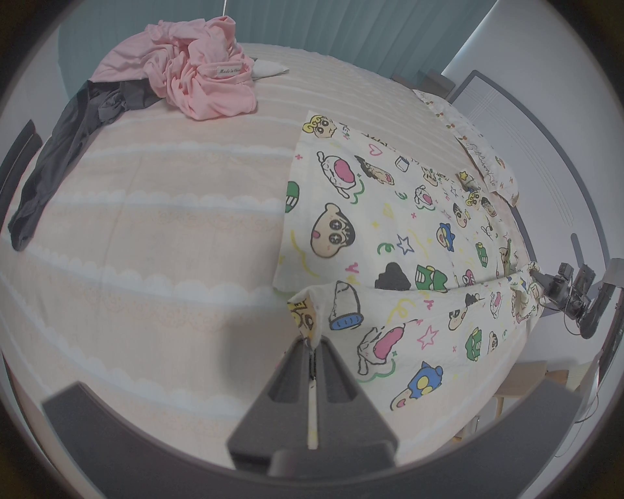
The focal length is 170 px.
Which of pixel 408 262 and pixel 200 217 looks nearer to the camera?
pixel 200 217

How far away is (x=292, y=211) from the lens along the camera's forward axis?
143 mm

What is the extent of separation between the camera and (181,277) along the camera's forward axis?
0.342 ft

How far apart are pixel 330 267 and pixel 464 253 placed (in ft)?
0.754

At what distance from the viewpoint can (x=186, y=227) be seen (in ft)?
0.389

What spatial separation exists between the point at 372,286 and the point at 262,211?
113 mm

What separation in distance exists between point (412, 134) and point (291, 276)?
1.476ft

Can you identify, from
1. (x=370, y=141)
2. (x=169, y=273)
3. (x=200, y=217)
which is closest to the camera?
(x=169, y=273)

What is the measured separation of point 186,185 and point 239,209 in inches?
2.49

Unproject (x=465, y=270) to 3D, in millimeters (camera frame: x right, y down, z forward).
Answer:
(227, 30, 192)

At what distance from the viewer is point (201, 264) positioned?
0.367 ft

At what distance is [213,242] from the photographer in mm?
120

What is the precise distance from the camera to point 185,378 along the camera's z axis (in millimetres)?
79

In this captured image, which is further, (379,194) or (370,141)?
(370,141)

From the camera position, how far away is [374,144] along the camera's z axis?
0.714 feet

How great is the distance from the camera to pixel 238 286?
114 mm

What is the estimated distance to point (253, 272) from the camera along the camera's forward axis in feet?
0.394

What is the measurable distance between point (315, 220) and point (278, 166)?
74mm

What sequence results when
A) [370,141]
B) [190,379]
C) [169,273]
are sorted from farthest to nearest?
[370,141], [169,273], [190,379]

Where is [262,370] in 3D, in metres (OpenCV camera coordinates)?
(-0.033, 0.081, 0.096)

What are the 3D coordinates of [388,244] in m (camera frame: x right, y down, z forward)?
(0.078, -0.005, 0.162)

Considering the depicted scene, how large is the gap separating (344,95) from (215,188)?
15.25 inches

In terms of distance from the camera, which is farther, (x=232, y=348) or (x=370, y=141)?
(x=370, y=141)
